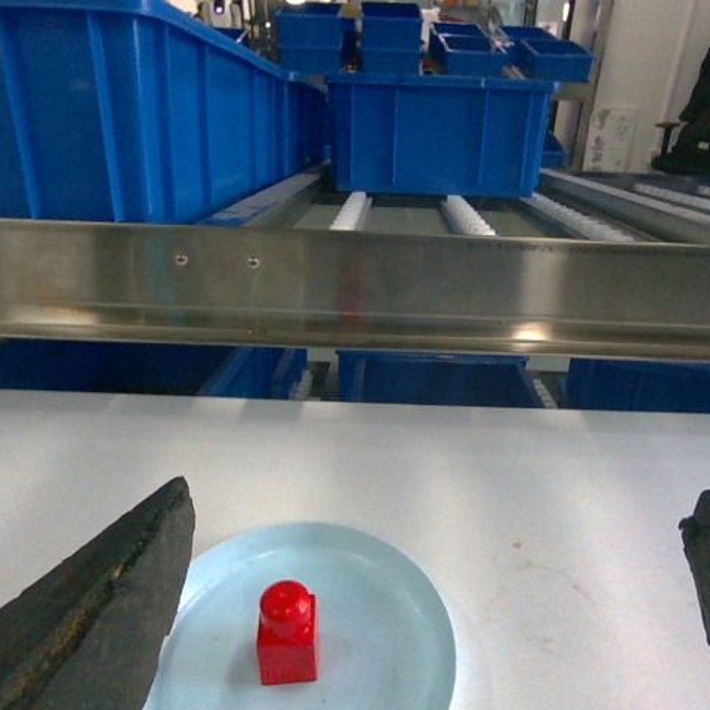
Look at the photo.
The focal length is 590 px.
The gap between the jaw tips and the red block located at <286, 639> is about 9.7 in.
